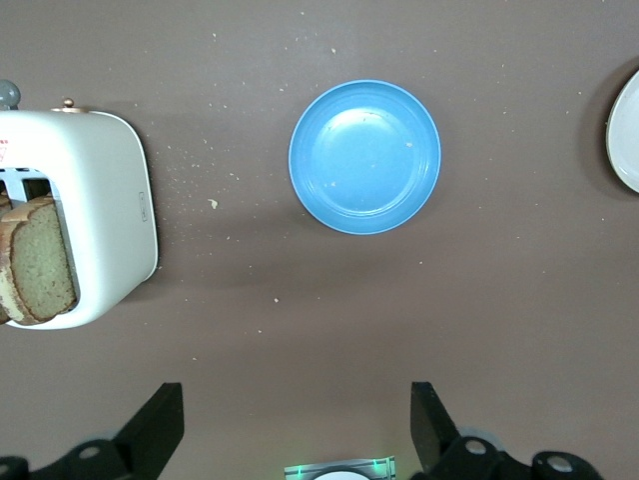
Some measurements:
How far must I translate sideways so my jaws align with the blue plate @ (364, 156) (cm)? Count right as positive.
6.6

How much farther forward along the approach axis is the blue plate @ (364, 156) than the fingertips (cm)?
37.0

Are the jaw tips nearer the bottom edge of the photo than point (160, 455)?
no

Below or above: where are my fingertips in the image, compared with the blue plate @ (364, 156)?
below

